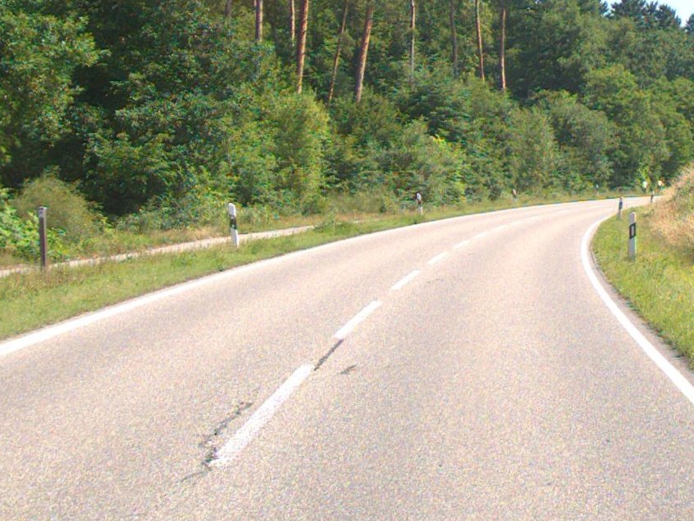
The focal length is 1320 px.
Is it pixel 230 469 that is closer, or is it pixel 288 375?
pixel 230 469

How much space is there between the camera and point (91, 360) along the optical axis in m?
11.1

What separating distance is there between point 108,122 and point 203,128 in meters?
3.07

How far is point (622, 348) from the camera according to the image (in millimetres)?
12226

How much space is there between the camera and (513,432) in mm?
8136

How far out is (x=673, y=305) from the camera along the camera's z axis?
583 inches

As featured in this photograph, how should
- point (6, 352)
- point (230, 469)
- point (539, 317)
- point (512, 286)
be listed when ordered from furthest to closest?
point (512, 286) → point (539, 317) → point (6, 352) → point (230, 469)

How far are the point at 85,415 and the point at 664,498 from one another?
395 cm

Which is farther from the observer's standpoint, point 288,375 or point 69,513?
point 288,375

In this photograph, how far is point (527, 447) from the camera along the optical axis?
24.8 feet

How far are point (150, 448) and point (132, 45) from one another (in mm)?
35716

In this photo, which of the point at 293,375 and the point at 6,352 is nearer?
the point at 293,375

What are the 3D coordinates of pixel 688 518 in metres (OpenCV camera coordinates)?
(1.57, 1.13, 6.03)

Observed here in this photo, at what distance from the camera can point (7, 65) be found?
108ft

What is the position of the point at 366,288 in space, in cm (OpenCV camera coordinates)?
(28, 37, 1857)

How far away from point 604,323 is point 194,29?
31.1m

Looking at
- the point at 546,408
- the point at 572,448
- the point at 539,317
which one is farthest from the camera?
the point at 539,317

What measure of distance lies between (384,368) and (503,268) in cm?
1275

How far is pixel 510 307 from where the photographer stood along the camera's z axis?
16144 mm

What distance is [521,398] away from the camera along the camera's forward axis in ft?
30.7

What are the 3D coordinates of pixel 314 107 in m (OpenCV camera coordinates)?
(-1.48, -6.68, 60.65)

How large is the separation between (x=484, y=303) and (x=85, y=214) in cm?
2431

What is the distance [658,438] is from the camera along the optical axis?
7915 mm
